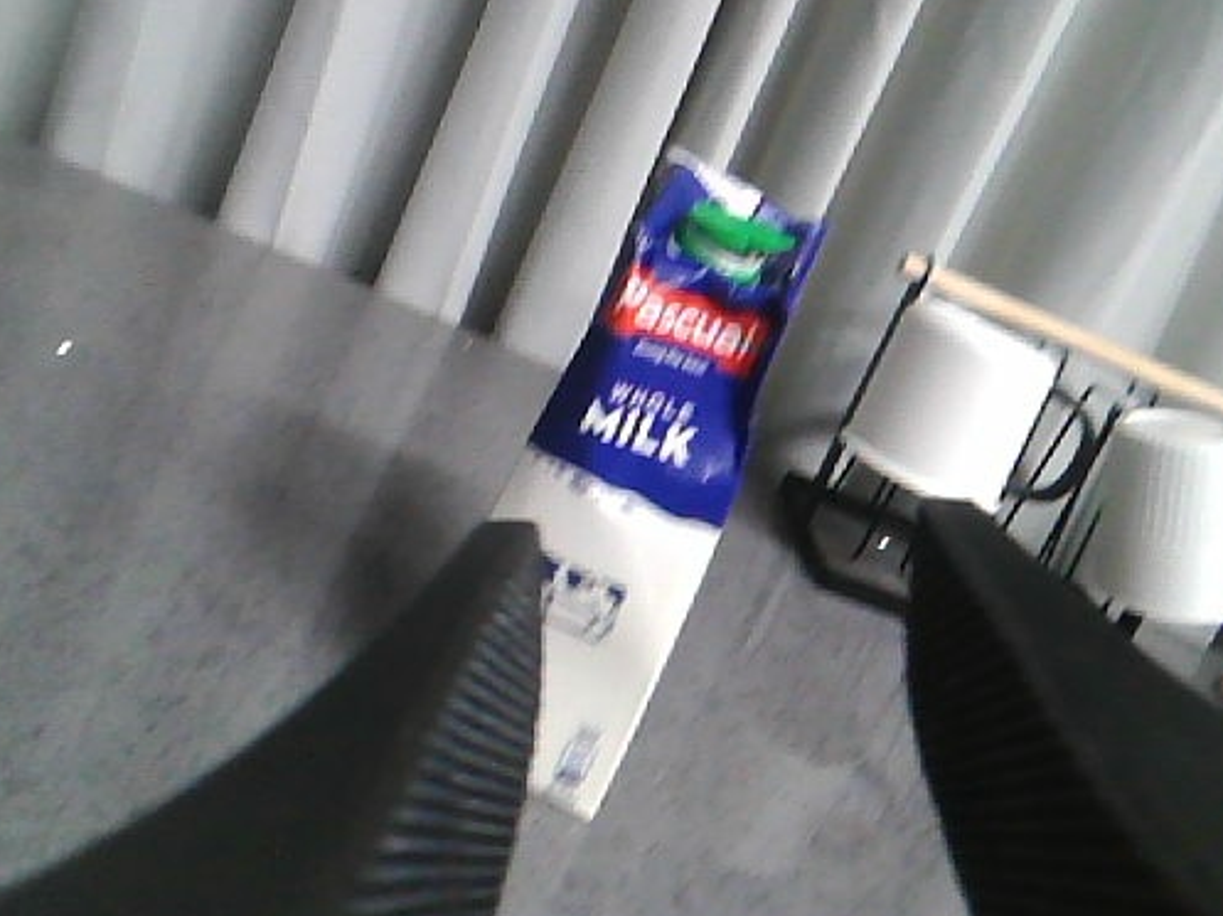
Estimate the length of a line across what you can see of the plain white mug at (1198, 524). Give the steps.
Physical span ~ 11.3 cm
Edges: (1181, 621), (1216, 422)
Span in pixels = sqrt((1216 - 1181)**2 + (621 - 422)**2) = 202 px
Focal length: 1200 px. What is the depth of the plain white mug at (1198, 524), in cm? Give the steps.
Distance from the camera = focal length * physical span / span in pixels = 1200 * 11.3 / 202 = 67.1 cm
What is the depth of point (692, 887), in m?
0.389
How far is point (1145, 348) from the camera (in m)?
0.865
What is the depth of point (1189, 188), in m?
0.818
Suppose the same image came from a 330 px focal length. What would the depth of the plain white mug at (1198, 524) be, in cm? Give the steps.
Distance from the camera = focal length * physical span / span in pixels = 330 * 11.3 / 202 = 18.5 cm
